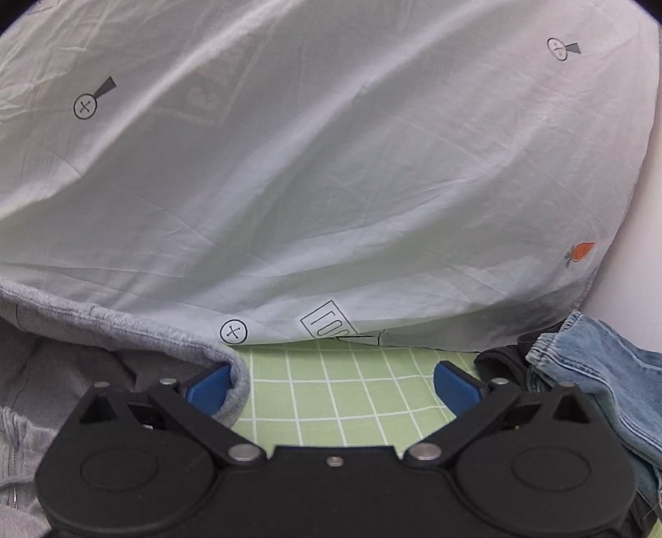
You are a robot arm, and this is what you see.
which one is more distant the point at (536, 302) or the point at (107, 93) point at (536, 302)
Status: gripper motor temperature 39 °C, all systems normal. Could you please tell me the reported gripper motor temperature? 39 °C
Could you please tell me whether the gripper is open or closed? It is open.
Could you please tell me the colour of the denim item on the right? Light blue
Does the camera see the green grid cloth located at (339, 389) at a greater distance than the sheet located at (331, 166)? Return a boolean. true
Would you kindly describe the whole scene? A black gripper with blue pads is in front of a large white cloth printed with small drawings, which hangs or is draped across the view. Below it is a green fabric with a white grid pattern. A grey garment lies on the left, and blue denim lies on the right with some black fabric beside it.
Depth to the point at (465, 165), please. In cm, please. Number only. 24.9
